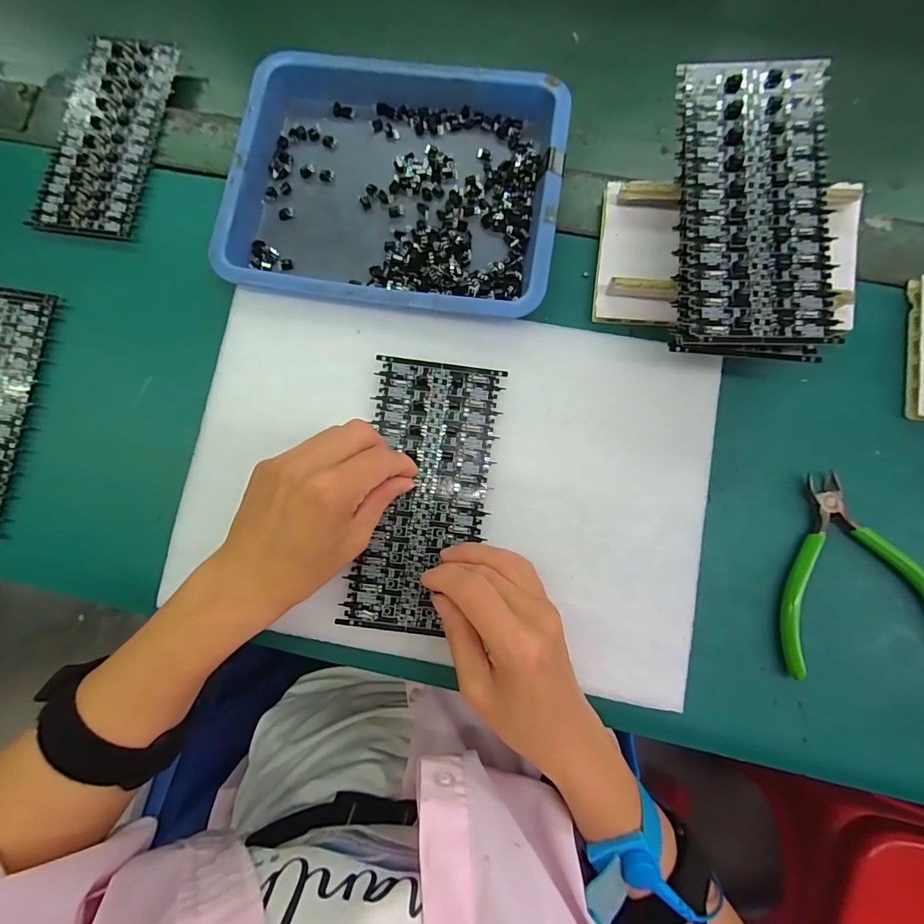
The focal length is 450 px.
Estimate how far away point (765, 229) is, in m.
0.243
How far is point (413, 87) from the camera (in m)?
0.293
